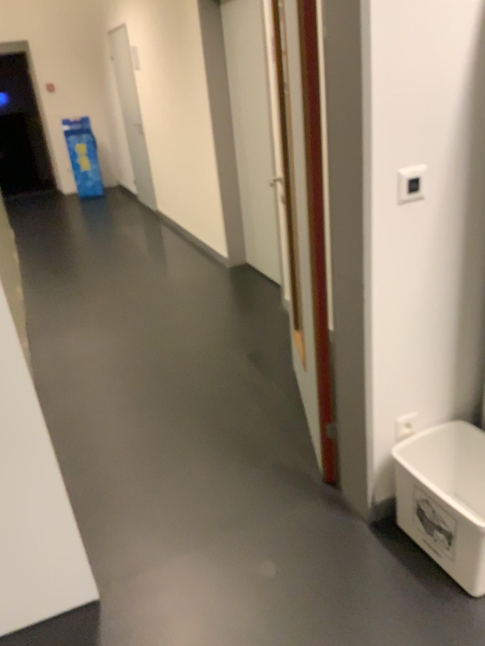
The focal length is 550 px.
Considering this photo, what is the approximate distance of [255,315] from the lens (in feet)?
11.6

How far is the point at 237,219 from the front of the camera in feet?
14.3

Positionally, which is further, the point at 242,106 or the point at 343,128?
the point at 242,106

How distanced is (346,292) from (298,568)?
35.3 inches

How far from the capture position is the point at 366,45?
4.30ft

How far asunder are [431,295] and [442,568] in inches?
32.7

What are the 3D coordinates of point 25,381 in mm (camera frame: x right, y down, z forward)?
(-559, 169, 1412)

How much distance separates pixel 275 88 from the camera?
185 cm

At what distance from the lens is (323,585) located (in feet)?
5.52

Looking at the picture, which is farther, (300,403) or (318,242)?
(300,403)

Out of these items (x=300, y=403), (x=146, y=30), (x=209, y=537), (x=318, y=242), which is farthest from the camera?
(x=146, y=30)

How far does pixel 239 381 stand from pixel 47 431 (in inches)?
37.8

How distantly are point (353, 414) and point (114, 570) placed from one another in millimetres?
946

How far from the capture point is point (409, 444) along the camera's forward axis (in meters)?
1.86

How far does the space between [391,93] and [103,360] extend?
7.51ft

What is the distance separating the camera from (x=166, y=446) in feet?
7.83

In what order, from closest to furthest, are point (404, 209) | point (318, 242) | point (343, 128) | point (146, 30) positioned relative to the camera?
point (343, 128)
point (404, 209)
point (318, 242)
point (146, 30)

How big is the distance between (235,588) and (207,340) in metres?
1.74

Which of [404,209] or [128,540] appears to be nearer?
[404,209]

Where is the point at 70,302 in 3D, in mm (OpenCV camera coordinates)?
(-1264, -97, 4043)

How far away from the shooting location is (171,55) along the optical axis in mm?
4547

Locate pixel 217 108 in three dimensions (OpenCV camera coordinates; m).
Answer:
(-0.18, -1.53, 4.02)

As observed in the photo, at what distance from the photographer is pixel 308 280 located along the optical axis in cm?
184
